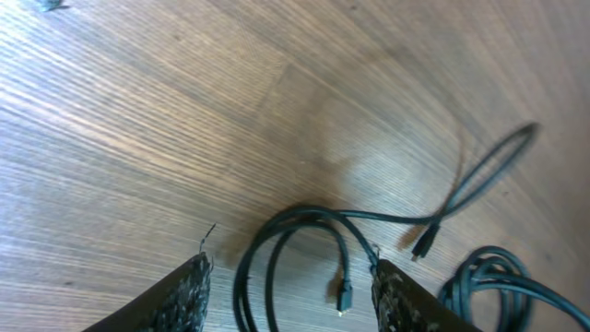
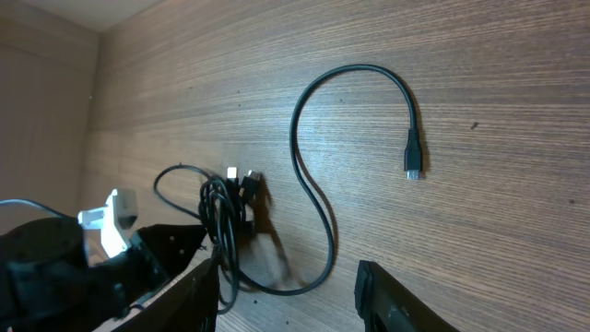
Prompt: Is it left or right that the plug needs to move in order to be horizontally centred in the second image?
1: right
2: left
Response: 2

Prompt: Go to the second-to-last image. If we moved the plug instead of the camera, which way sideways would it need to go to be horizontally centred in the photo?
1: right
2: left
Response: 2

